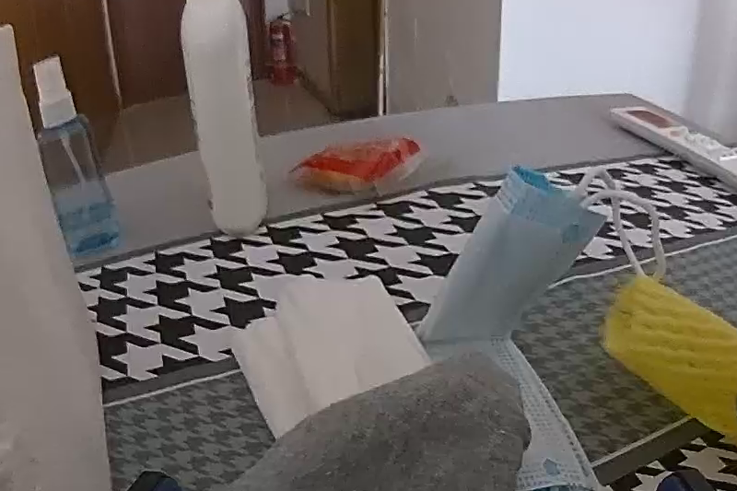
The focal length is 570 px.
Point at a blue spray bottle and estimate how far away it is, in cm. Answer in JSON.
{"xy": [73, 185], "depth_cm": 29.9}
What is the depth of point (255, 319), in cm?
26.8
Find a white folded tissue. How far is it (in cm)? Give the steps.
Location: (331, 342)
Edge pixels: (243, 374), (393, 302)
Size in the image = √((393 - 243)² + (374 - 302)²) = 166 px
Real size ≈ 7.2 cm
Distance from the camera = focal length × real size / size in the image = 570 × 7.2 / 166 = 24.7 cm
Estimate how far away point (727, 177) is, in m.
0.397
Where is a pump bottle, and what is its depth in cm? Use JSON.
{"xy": [220, 83], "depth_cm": 27.9}
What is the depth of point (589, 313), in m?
0.272
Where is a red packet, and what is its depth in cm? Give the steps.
Location: (360, 160)
Edge pixels: (295, 177), (421, 156)
Size in the image = √((421 - 295)² + (177 - 156)²) = 128 px
Real size ≈ 8.9 cm
Distance from the camera = focal length × real size / size in the image = 570 × 8.9 / 128 = 39.6 cm
